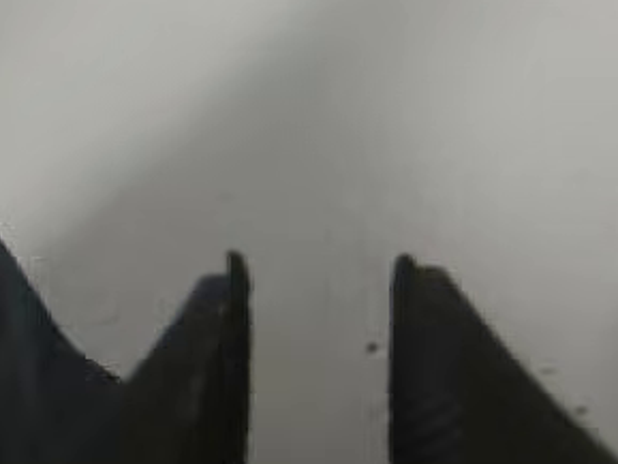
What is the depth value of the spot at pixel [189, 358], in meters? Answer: roughly 0.096 meters
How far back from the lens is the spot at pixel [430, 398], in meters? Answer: roughly 0.094 meters
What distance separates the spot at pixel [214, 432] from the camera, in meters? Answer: roughly 0.090 meters
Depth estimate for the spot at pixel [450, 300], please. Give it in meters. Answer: roughly 0.107 meters
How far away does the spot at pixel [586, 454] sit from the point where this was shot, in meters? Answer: roughly 0.083 meters
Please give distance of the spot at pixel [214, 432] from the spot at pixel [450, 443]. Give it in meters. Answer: roughly 0.019 meters
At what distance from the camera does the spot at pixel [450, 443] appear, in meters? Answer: roughly 0.086 meters
